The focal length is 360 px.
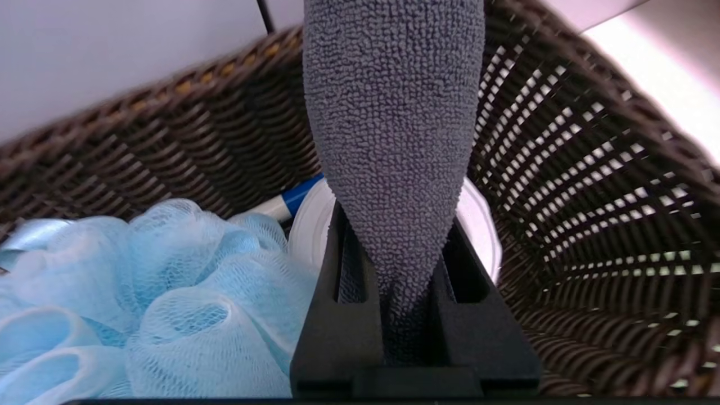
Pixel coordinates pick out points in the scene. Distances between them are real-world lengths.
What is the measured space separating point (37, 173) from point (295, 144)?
120 millimetres

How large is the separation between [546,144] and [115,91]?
0.206 meters

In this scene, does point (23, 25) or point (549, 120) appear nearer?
point (23, 25)

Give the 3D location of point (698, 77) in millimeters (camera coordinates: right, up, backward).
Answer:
(266, 95, -279)

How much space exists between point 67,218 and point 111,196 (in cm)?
2.3

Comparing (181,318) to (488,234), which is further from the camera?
(488,234)

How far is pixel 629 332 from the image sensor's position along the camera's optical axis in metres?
0.139

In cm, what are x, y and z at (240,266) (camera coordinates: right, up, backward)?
(-3.9, -2.2, -12.1)

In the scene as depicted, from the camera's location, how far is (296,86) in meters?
0.185

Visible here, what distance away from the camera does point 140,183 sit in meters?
0.183

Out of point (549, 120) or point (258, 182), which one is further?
point (258, 182)

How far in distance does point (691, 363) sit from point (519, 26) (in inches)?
5.87

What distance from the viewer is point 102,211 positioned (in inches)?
7.27

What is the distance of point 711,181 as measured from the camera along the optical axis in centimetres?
13.1

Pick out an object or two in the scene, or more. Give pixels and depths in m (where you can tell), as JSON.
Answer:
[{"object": "white round lid", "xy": [306, 233], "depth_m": 0.188}, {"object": "light blue bath pouf", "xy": [157, 292]}, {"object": "basket", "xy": [590, 214], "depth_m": 0.175}, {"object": "cloth", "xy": [394, 124]}, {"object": "blue-and-white tube", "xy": [287, 202], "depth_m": 0.229}]

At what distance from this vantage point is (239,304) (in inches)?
4.44

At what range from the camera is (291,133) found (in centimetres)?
20.8

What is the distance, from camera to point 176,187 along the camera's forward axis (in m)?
0.197
